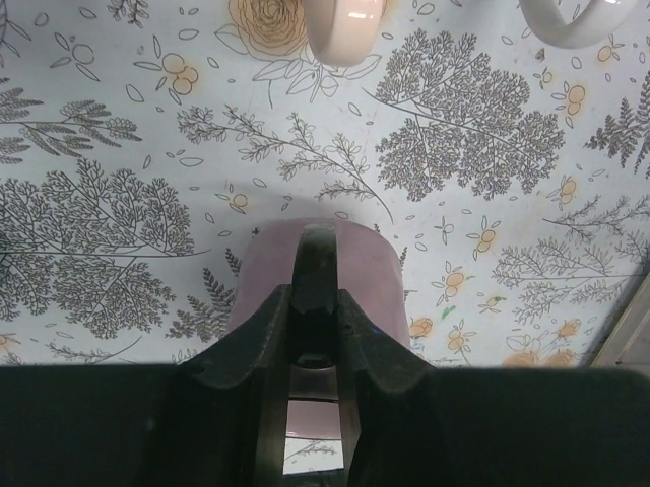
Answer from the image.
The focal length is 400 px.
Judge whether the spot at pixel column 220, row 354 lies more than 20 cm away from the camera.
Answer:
No
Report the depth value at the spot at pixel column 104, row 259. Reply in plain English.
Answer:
Looks like 21.3 cm.
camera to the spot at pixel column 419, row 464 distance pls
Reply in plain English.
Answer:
Approximately 3.4 cm.
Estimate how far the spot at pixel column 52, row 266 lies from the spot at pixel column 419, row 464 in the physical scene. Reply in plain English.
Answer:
Just about 22.9 cm.
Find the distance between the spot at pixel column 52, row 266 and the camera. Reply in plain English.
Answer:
Roughly 20.9 cm from the viewpoint.
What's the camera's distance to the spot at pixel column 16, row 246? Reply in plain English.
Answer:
Looks like 20.0 cm.
